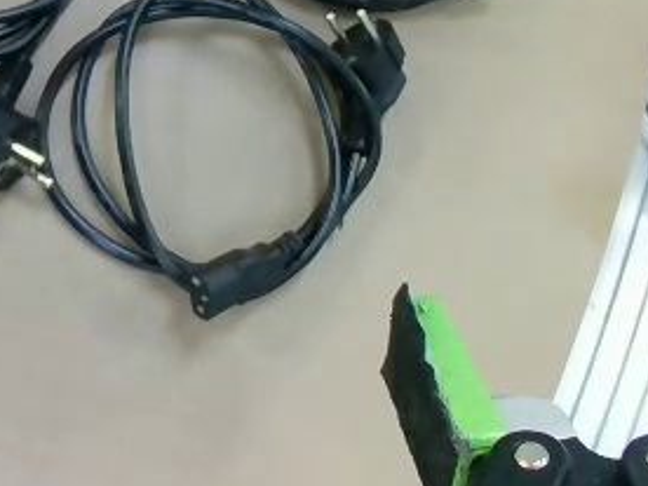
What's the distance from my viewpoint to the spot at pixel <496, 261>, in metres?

0.456 metres.

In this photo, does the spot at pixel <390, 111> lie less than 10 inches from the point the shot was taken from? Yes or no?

No.

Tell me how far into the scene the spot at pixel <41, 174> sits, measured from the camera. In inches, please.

14.6 inches.

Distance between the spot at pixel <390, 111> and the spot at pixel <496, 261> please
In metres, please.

0.099 metres.

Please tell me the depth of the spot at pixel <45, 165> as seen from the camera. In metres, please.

0.363 metres.

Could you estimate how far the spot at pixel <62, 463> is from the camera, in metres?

0.366 metres.

